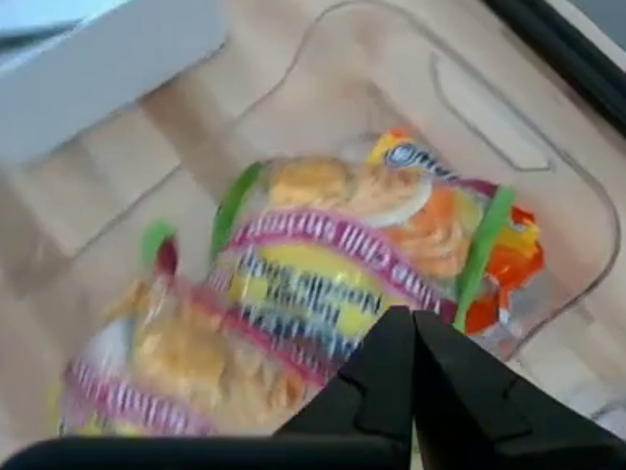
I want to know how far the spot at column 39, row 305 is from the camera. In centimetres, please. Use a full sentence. From the viewpoint of this photo, the spot at column 39, row 305 is 34.1 centimeters away.
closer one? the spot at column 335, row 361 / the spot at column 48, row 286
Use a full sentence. The nearer to the camera, of the spot at column 335, row 361 and the spot at column 48, row 286, is the spot at column 335, row 361.
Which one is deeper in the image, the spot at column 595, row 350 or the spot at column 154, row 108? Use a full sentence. From the camera's viewpoint, the farther of the spot at column 154, row 108 and the spot at column 595, row 350 is the spot at column 154, row 108.
